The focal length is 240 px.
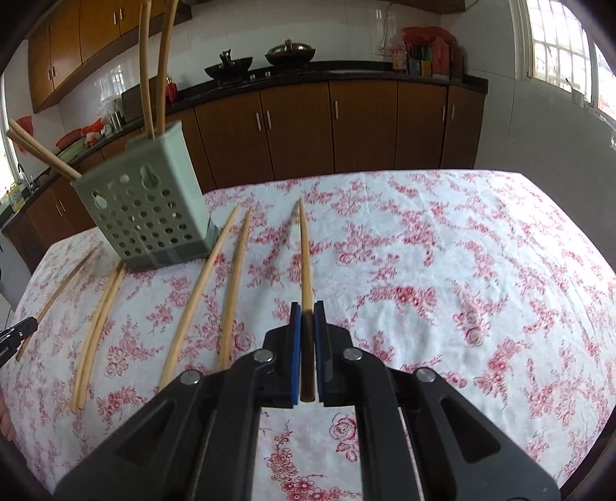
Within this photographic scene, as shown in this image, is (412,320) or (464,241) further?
(464,241)

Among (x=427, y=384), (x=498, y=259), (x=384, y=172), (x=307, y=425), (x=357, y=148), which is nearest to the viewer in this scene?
(x=427, y=384)

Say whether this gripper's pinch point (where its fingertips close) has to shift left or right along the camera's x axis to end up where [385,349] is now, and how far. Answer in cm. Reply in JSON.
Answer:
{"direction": "right", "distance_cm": 5.6}

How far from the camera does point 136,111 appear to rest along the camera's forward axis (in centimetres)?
125.1

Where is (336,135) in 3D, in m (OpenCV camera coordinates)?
(0.172, -0.676, 1.250)

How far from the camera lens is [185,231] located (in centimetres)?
22.2

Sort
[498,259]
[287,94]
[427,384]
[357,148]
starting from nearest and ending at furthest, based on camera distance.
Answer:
[427,384], [498,259], [287,94], [357,148]

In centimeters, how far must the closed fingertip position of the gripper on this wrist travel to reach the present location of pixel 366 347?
6.2

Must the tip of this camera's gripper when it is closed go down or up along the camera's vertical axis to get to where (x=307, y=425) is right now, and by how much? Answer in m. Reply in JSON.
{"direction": "down", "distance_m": 0.075}

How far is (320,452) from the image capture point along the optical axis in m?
0.108

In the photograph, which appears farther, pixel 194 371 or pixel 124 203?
pixel 124 203

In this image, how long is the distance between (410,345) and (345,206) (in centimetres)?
19.0

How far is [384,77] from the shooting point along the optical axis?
39.89 inches

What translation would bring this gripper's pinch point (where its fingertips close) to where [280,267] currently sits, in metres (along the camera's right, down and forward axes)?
(-0.026, -0.022, 0.098)

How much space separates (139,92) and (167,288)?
6.456 feet

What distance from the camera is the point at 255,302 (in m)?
0.199

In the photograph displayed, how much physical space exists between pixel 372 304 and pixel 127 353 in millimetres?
231

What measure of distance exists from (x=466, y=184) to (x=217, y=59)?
1.796 m

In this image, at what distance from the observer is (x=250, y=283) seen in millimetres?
215

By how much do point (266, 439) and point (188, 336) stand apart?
4.23 inches

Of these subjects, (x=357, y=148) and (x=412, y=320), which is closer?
(x=412, y=320)

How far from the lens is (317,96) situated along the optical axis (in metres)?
1.078

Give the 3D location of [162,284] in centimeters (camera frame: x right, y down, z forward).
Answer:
(-15.7, 3.6, 22.2)

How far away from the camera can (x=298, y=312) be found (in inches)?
4.38

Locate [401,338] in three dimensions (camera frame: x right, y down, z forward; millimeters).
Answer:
(71, 66, 161)

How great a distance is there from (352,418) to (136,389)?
6.86 inches

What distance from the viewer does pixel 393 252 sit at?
0.228m
